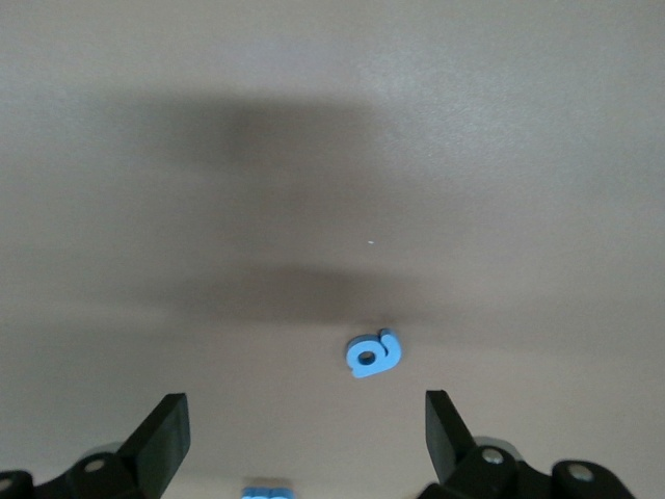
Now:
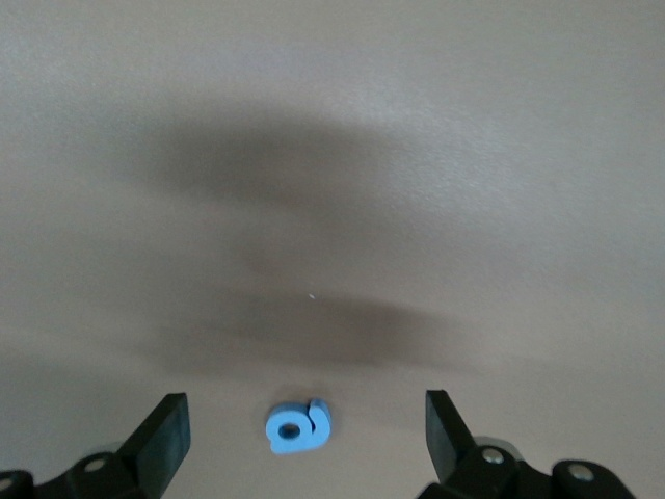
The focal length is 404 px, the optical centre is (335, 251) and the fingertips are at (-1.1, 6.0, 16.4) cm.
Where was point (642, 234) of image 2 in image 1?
[652, 145]
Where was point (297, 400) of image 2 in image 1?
[370, 332]
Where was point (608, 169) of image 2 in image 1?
[615, 92]
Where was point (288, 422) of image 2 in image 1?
[365, 351]
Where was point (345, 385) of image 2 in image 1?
[409, 313]
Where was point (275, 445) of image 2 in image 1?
[357, 371]
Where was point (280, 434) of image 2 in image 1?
[359, 361]
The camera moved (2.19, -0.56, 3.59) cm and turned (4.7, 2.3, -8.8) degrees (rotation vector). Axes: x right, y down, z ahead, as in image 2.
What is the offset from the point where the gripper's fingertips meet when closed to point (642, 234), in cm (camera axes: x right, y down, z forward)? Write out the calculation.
Match in image 1: (652, 145)
Lens distortion: small, but the shift is too small to rely on once the turn is undone
Depth by eye ≈ 18.4 cm
Right of the camera ≈ 14.2 cm
Down from the camera ≈ -0.8 cm
From the fingertips = (right, down, depth) - fingertips = (14.2, -0.8, 18.4) - (-1.1, 6.0, 16.4) = (15.3, -6.8, 2.0) cm
Would the fingertips close on that exact spot? no
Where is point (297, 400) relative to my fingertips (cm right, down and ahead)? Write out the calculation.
Match in image 1: (370, 332)
Lens distortion: small
With the camera's turn undone = (370, 332) rotated by (-4.7, -2.3, 8.8) degrees = (339, 370)
Parallax in x = 339 - 297 = 42 px
Pixels from centre = 339 - 335 = 4 px
Depth = (focal length * move right - pixels from centre * move ahead) / parallax = (404 * 2.19 - 4 * 3.59) / 42 = (884.76 - 14.36) / 42 = 870.4 / 42 = 20.7 cm
Right of the camera = (x - centre x) * depth / focal length = (297 - 335) * 20.7 / 404 = -1.9 cm
Down from the camera = (y - centre y) * depth / focal length = (400 - 251) * 20.7 / 404 = 7.6 cm
From the fingertips = (right, down, depth) - fingertips = (-1.9, 7.6, 20.7) - (-1.1, 6.0, 16.4) = (-0.8, 1.6, 4.3) cm
Would the fingertips close on that exact spot? no
